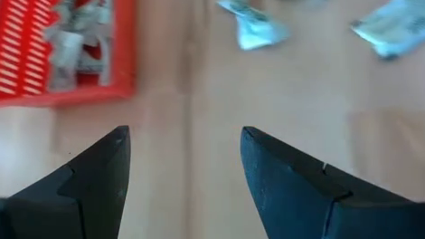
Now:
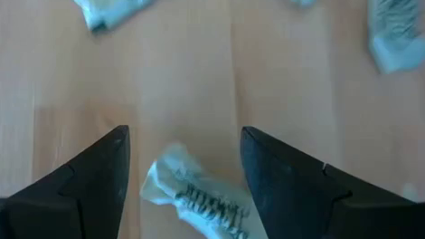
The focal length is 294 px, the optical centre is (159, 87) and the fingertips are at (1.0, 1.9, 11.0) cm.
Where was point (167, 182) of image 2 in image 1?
out of view
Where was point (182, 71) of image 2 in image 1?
out of view
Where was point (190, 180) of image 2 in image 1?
out of view
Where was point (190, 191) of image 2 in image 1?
out of view
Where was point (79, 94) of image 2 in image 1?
[379, 104]
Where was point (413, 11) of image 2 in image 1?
out of view
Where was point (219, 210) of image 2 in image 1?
out of view
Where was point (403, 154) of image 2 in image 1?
out of view
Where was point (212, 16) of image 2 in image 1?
out of view
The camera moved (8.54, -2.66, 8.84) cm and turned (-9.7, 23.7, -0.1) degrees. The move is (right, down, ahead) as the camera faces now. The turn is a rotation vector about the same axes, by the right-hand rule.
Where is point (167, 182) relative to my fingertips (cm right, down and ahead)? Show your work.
Same point in image 1: out of view, so can't triangulate
Depth ≈ 11.5 cm
Right of the camera = (x - centre x) · depth / focal length = (167 - 159) · 11.5 / 294 = 0.3 cm
Down from the camera = (y - centre y) · depth / focal length = (182 - 87) · 11.5 / 294 = 3.7 cm
Offset = (right, down, depth) - fingertips = (0.3, 3.7, 11.5) - (1.0, 1.9, 11.0) = (-0.7, 1.8, 0.5) cm
Between the fingers? no
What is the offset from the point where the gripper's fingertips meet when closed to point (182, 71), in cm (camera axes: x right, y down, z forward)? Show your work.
Same point in image 1: out of view, so can't triangulate
Depth ≈ 12.9 cm
Right of the camera = (x - centre x) · depth / focal length = (182 - 159) · 12.9 / 294 = 1.0 cm
Down from the camera = (y - centre y) · depth / focal length = (71 - 87) · 12.9 / 294 = -0.7 cm
Offset = (right, down, depth) - fingertips = (1.0, -0.7, 12.9) - (1.0, 1.9, 11.0) = (0.0, -2.6, 1.9) cm
Between the fingers? no
